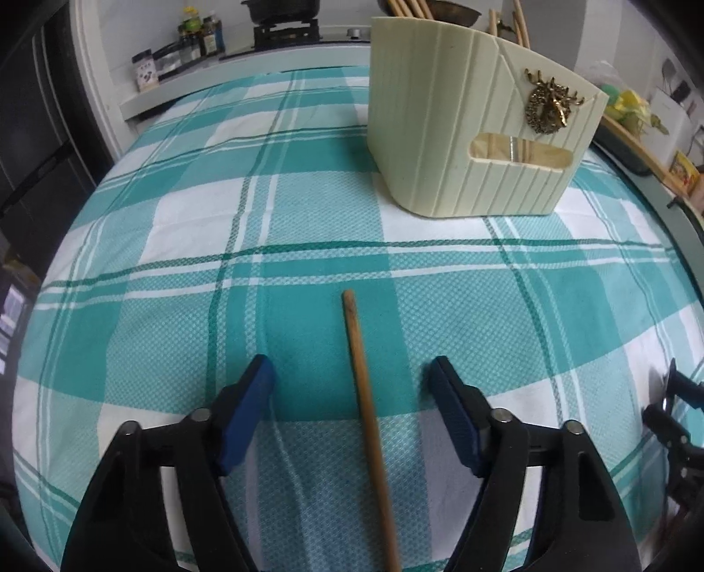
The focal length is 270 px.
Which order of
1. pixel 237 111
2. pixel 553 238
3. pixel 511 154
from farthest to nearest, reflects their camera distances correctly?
1. pixel 237 111
2. pixel 553 238
3. pixel 511 154

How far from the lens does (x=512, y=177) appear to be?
5.63 inches

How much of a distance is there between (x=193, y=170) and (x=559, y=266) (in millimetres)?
318

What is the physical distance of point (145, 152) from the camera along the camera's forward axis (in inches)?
10.11

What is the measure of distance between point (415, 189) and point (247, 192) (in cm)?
12.1

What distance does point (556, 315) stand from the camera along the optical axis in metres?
0.129

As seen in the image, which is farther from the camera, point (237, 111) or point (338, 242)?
point (237, 111)

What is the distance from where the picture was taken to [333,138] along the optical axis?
23.0 cm

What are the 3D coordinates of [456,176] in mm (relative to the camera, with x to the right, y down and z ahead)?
(62, -67, 140)

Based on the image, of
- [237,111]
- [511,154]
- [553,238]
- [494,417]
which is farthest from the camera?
[237,111]

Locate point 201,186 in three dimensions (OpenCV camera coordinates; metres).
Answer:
(-0.126, -0.089, 0.193)

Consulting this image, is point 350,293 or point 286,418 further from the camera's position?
point 350,293

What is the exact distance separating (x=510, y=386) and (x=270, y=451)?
11.4 cm

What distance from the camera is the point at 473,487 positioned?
0.279 ft

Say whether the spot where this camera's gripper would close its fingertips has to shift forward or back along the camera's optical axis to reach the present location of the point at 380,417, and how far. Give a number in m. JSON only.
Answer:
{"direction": "back", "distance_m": 0.025}

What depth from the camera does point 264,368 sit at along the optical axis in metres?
0.105

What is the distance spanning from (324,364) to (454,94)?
0.142m

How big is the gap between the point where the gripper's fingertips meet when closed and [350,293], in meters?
0.034

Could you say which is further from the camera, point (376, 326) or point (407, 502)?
point (376, 326)

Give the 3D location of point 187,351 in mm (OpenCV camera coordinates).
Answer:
(-83, 31, 119)

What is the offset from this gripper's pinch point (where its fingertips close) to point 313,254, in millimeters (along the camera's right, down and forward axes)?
(-20, -56, 21)

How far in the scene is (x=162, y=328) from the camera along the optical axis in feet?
0.410

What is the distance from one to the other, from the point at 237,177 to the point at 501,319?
0.214 meters

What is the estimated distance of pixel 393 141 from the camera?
15.6 centimetres

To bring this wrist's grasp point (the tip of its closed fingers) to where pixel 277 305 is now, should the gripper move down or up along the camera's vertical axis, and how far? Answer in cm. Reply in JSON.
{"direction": "up", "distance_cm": 2.8}

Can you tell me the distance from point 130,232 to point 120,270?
0.041 m

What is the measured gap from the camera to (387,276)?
144mm
